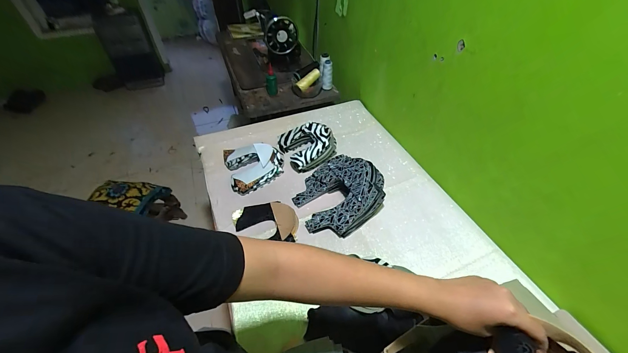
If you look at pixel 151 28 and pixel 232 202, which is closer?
pixel 232 202

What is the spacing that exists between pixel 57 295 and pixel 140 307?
56 millimetres

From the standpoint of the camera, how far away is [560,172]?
1.525ft

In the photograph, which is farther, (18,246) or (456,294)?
(456,294)

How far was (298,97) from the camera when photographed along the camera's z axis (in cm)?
104.3

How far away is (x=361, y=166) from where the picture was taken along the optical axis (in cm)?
66.4

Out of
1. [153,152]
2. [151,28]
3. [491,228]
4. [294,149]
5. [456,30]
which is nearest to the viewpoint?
[456,30]

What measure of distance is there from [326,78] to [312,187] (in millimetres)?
534

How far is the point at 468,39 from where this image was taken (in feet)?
1.786

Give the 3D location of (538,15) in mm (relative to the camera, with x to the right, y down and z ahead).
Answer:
(351, -252, 417)

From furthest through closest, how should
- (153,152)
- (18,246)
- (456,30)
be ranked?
1. (153,152)
2. (456,30)
3. (18,246)

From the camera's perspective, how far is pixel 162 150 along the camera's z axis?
1869mm

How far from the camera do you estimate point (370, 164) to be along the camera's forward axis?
0.681 metres

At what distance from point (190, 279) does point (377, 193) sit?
1.567 ft

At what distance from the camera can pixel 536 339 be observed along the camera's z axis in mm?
292

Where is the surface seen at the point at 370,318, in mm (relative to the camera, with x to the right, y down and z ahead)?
(107, 268, 503)

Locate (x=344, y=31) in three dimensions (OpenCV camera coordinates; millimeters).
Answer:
(125, -596, 1100)

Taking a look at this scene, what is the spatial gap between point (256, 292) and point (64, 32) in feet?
8.236

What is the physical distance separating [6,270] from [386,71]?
0.936 m

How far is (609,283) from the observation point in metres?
0.444

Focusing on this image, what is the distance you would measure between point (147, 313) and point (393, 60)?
34.73 inches

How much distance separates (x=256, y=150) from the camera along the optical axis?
78.3cm

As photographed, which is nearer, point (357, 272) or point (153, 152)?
point (357, 272)
